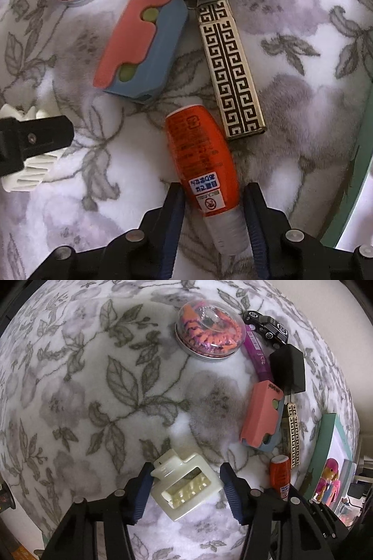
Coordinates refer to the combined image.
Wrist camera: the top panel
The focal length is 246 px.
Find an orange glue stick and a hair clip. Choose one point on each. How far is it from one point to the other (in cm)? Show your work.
Orange glue stick: pixel (204, 156), depth ≈ 11.1 cm
Hair clip: pixel (22, 181), depth ≈ 11.8 cm
Gap in the image plane ≈ 11.7 cm
Depth gap = 11.8 − 11.1 = 0.7 cm
Total distance = √(gap in the image plane² + depth gap²) = √(11.7² + 0.7²) = 11.7 cm
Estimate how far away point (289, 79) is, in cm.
13.3
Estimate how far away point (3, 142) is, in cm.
6.0
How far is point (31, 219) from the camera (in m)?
0.138
